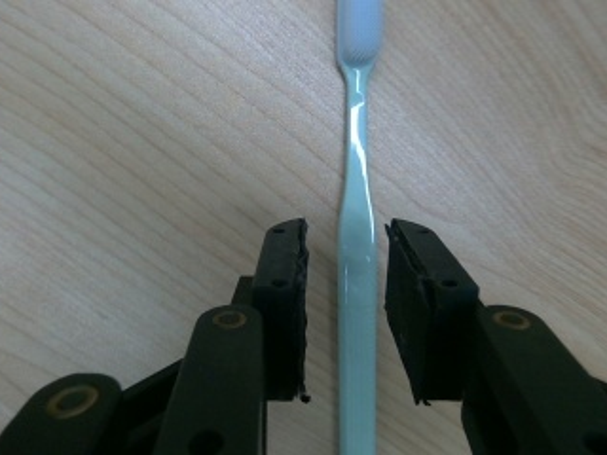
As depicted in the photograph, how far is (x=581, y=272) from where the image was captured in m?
0.141

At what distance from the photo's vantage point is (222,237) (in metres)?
0.134

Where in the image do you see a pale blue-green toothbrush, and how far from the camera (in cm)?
[357,190], 13.0 cm

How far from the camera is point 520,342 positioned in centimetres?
6.3

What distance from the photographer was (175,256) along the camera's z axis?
0.440ft

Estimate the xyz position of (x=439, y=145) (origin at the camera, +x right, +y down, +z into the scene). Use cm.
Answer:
(4.4, -2.7, 13.2)

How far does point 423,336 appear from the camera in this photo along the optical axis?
74 mm

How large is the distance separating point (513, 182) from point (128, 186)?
125 millimetres

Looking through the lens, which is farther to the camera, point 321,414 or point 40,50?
point 321,414

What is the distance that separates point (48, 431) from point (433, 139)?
0.121m

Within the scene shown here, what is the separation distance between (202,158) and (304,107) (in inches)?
1.41

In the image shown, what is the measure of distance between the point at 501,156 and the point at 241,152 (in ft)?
0.277

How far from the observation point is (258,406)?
0.052 meters

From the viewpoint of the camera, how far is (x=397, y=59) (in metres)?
0.127

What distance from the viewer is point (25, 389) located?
0.455ft

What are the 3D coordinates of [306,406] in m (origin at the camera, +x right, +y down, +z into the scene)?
(0.001, 0.063, 0.144)
